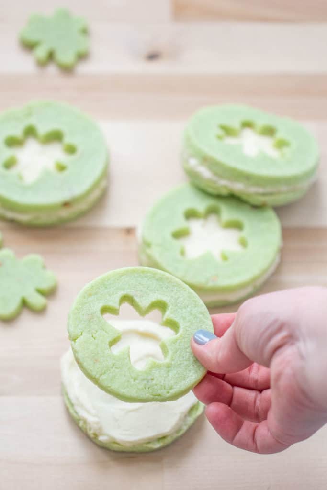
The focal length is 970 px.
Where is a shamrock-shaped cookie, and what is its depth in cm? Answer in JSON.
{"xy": [57, 38], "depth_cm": 61.8}
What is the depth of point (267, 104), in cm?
60.7
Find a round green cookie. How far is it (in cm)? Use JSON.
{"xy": [106, 335], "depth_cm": 43.3}
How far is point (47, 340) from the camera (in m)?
0.51
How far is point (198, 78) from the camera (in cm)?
61.2
